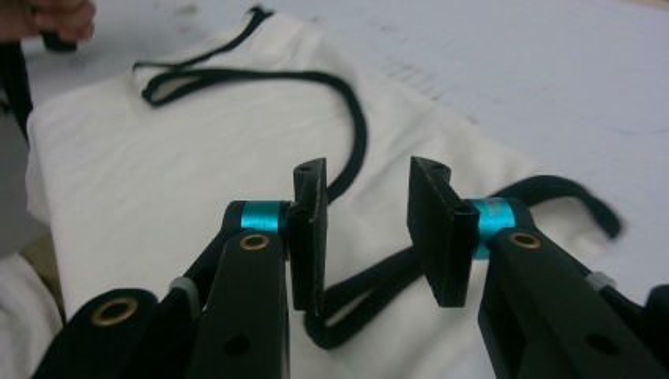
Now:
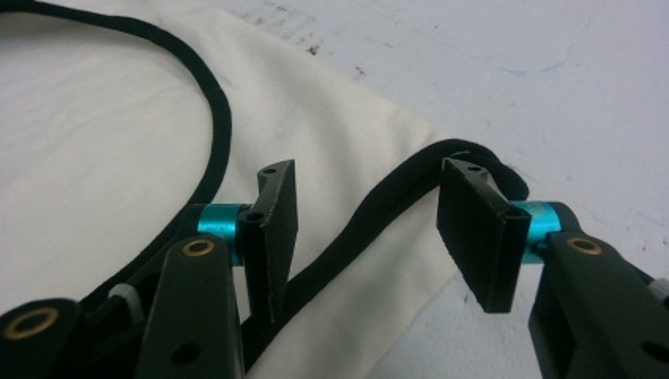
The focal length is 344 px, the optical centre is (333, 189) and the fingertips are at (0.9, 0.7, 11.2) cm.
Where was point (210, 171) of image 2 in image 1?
[335, 184]
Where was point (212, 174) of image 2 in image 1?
[335, 187]
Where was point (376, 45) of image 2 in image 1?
[488, 100]
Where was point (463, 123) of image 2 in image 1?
[565, 169]
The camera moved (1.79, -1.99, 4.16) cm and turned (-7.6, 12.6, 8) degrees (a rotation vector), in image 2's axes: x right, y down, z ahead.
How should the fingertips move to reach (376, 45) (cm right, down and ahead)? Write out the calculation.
In image 1: (488, 100)
Lens distortion: small
Corrected for the turn = (488, 100) rotated by (7.6, -12.6, -8) degrees = (393, 42)
Parallax in x = 393 - 376 = 17 px
Pixels from centre = 393 - 333 = 60 px
Depth = (focal length · move right - pixels from centre · move ahead) / parallax = (344 · 1.79 - 60 · 4.16) / 17 = (615.76 - 249.6) / 17 = 366.16 / 17 = 21.5 cm
Right of the camera = (x - centre x) · depth / focal length = (376 - 333) · 21.5 / 344 = 2.7 cm
Down from the camera = (y - centre y) · depth / focal length = (45 - 189) · 21.5 / 344 = -9.0 cm
From the fingertips = (right, down, depth) - fingertips = (2.7, -9.0, 21.5) - (0.9, 0.7, 11.2) = (1.8, -9.7, 10.3) cm
If I closed now, would that point be between the fingertips? no
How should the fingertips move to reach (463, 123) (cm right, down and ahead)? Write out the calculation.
In image 1: (565, 169)
Lens distortion: small, but the parallax is too slight for a reliable depth
Depth ≈ 17.1 cm
Right of the camera = (x - centre x) · depth / focal length = (463 - 333) · 17.1 / 344 = 6.5 cm
Down from the camera = (y - centre y) · depth / focal length = (123 - 189) · 17.1 / 344 = -3.3 cm
From the fingertips = (right, down, depth) - fingertips = (6.5, -3.3, 17.1) - (0.9, 0.7, 11.2) = (5.6, -4.0, 5.9) cm
If I closed now, would that point be between the fingertips? no
